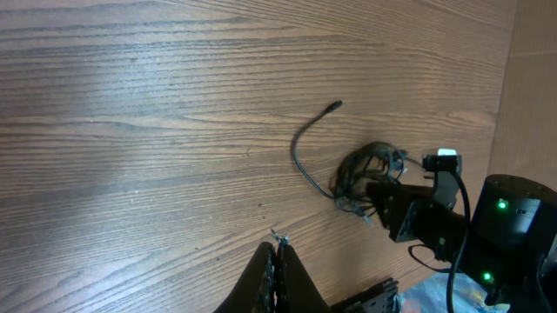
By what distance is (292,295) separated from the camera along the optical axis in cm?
6.1

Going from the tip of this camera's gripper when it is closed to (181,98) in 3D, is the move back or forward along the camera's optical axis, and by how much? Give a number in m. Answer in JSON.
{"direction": "forward", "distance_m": 0.229}

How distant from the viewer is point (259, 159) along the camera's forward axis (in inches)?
15.54

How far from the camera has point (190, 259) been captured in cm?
36.7

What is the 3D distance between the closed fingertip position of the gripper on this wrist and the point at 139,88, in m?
0.274

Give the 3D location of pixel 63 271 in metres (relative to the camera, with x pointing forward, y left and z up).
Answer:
(0.294, 0.226, -0.121)

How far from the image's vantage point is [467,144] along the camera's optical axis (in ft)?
2.332

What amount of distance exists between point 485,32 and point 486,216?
0.577m

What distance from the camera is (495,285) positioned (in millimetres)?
284

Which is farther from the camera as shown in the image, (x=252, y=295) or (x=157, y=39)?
(x=157, y=39)

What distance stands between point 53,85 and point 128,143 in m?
0.082

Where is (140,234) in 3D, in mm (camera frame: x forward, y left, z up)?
(328, 162, -90)

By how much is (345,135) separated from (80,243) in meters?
0.390

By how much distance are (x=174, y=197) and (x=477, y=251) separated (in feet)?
1.134

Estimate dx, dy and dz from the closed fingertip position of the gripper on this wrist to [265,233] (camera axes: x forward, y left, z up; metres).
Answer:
(0.329, 0.019, -0.081)

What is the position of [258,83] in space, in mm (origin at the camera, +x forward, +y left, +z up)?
(373, 27, 97)

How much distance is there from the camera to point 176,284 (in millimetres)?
363

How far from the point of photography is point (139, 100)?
0.302 meters

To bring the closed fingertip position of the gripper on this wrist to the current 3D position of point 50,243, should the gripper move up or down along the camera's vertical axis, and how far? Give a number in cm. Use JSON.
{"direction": "down", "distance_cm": 5.3}

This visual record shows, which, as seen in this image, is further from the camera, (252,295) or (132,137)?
(132,137)

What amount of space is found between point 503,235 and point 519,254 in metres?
0.022

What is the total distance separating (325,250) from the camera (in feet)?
1.646

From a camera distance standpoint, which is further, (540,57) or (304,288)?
(540,57)

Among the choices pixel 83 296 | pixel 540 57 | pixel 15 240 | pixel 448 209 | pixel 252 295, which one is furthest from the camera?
pixel 540 57

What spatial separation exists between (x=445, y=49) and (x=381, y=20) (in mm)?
207

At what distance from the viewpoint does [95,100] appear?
281mm

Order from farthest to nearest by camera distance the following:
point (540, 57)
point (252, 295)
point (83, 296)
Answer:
point (540, 57), point (83, 296), point (252, 295)
